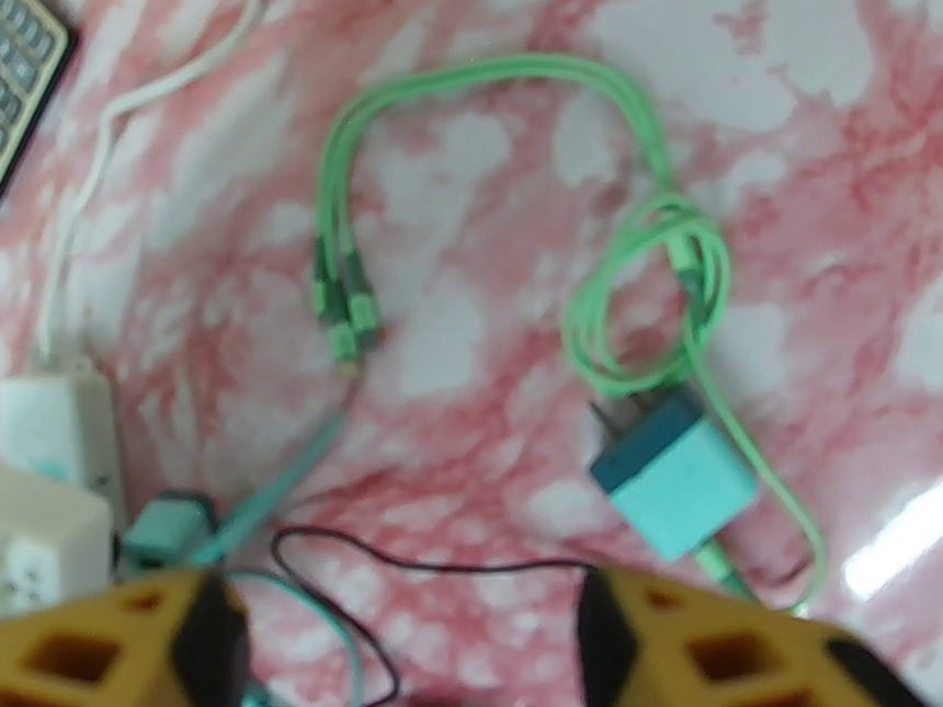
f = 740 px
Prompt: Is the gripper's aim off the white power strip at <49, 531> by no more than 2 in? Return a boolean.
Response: false

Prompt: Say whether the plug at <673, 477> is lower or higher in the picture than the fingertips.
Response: higher

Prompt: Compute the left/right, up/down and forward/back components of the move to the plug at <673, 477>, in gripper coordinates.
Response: right by 3.2 in; down by 2.8 in; forward by 3.8 in

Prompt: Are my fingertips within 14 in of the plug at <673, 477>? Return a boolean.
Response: true

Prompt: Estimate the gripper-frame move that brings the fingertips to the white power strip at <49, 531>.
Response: left by 3.3 in; down by 1.5 in; forward by 1.7 in

